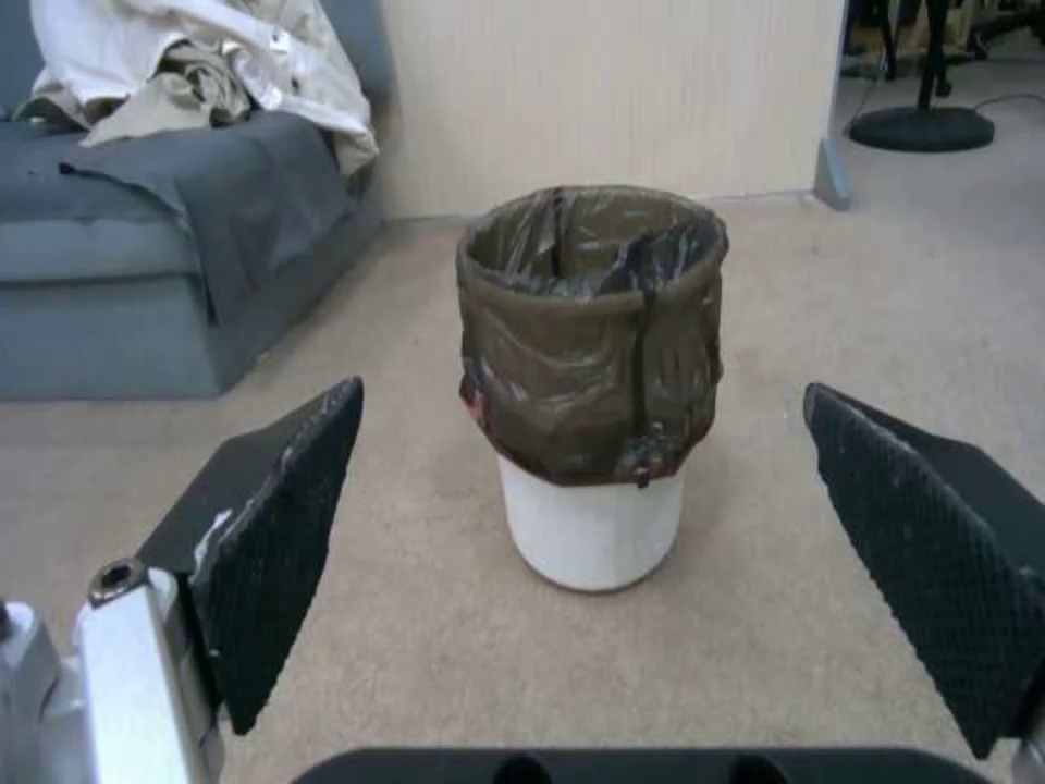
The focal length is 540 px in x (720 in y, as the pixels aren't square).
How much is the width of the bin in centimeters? 23.9 cm
